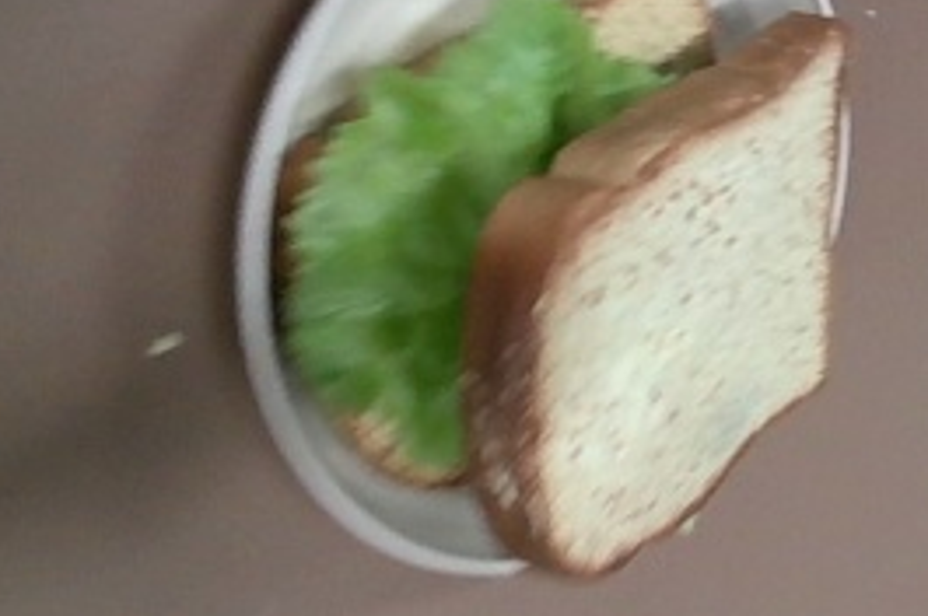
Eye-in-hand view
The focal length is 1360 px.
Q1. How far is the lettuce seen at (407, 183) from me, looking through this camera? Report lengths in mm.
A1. around 314 mm

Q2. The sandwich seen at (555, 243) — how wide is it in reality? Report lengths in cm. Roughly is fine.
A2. around 16 cm

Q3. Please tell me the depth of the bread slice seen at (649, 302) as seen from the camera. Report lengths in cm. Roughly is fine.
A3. around 32 cm

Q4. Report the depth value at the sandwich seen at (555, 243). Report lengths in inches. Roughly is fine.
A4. around 11 in

